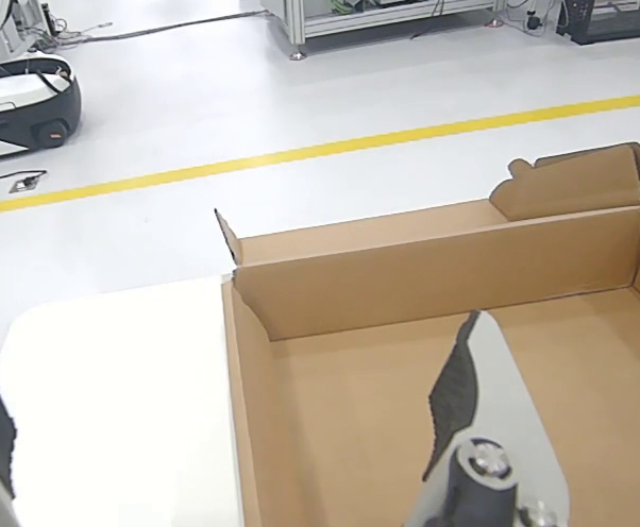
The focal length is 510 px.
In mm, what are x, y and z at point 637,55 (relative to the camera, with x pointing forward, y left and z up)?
(2642, -1434, 947)

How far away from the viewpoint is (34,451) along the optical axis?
33.6 cm

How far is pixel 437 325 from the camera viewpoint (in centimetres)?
42.1

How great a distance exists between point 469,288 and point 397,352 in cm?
7.7

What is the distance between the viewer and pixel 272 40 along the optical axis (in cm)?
321.5

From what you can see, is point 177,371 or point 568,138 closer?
point 177,371

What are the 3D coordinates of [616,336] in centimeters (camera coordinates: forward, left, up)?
(40.7, -20.8, -5.2)

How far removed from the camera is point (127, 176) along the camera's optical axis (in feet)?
6.696

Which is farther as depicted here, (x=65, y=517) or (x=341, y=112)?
(x=341, y=112)

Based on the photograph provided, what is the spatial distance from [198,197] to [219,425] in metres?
1.623

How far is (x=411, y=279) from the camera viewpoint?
0.413 m

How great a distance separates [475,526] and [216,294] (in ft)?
1.333

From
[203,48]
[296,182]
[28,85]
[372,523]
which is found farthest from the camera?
[203,48]

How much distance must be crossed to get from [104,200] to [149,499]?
1.798 metres

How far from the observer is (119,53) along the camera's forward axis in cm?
330.6

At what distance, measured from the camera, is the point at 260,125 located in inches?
91.66

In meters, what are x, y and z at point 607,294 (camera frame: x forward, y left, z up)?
(0.441, -0.219, -0.025)

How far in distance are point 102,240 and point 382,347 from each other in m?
1.543

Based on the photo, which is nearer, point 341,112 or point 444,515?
point 444,515

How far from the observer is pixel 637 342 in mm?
401

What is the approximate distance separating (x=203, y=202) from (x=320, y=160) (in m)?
0.495

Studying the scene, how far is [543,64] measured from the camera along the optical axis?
2637 mm

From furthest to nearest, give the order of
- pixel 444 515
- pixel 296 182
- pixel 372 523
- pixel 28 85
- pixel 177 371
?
1. pixel 28 85
2. pixel 296 182
3. pixel 177 371
4. pixel 372 523
5. pixel 444 515
